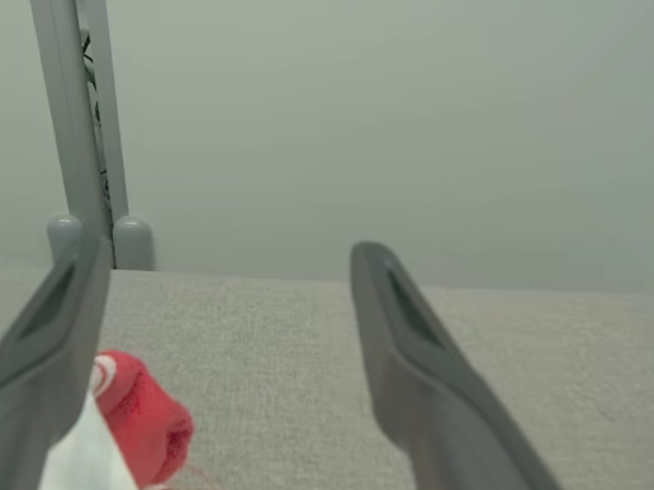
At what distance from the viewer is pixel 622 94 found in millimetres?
542

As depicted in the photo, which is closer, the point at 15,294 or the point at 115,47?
the point at 15,294

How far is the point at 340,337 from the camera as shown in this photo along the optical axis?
319 mm

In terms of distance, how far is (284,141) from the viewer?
56.9 centimetres

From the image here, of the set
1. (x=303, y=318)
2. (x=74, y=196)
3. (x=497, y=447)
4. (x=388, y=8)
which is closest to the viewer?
(x=497, y=447)

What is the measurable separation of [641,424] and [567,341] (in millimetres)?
60

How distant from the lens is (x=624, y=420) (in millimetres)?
284

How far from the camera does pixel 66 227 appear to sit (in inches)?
23.77

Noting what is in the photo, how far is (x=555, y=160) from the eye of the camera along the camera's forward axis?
572 mm

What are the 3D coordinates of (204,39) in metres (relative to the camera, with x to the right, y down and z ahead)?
(-0.106, -0.179, 0.521)

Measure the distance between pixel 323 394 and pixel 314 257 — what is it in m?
0.360

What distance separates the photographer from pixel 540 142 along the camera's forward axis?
0.565 metres

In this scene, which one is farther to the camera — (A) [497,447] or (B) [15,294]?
(B) [15,294]

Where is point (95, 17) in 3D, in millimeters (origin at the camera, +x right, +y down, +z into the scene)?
(-202, -201, 511)

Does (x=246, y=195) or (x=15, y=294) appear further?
(x=246, y=195)

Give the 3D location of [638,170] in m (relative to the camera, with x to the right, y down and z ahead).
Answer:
(0.268, -0.066, 0.575)

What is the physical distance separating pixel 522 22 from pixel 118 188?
0.394m

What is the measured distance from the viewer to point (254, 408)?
267 millimetres

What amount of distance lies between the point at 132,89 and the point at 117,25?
5.8cm

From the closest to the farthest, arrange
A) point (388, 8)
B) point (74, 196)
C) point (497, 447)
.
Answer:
point (497, 447) → point (388, 8) → point (74, 196)

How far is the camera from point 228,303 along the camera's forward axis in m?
0.342

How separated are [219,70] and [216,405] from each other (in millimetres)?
354

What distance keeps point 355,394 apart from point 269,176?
0.342 metres
